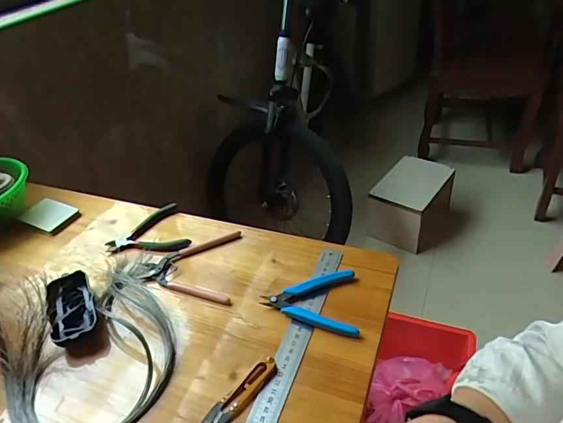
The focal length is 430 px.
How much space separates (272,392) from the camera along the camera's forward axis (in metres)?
0.442

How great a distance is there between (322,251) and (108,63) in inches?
34.22

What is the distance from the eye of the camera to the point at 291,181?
1.433 metres

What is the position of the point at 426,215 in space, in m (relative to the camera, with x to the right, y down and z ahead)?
(0.493, 0.012, 1.459)

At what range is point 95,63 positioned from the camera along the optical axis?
108.2cm

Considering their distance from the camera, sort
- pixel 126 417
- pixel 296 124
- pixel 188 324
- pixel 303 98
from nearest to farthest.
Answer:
pixel 126 417
pixel 188 324
pixel 296 124
pixel 303 98

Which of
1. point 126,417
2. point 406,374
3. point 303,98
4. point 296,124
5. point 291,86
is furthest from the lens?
point 303,98

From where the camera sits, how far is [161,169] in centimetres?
144.4

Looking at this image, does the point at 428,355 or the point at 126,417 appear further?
the point at 428,355

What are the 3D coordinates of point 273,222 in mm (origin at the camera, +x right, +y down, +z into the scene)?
(-26, 39, 1441)

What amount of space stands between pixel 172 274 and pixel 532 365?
1.388 feet

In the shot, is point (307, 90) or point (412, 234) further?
point (307, 90)

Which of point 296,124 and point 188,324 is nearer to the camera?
point 188,324

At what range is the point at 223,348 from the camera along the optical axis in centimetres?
48.7

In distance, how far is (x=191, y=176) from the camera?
1.506m

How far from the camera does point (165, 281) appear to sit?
1.892ft

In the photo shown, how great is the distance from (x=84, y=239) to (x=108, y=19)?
3.583 feet

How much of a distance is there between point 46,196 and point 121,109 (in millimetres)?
574

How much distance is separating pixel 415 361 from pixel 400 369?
52 mm

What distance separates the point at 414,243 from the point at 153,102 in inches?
39.54

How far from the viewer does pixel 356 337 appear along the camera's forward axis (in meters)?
0.483

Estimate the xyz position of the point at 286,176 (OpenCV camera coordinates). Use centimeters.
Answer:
(1.5, -11.8, 144.0)

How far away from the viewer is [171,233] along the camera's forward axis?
656 millimetres
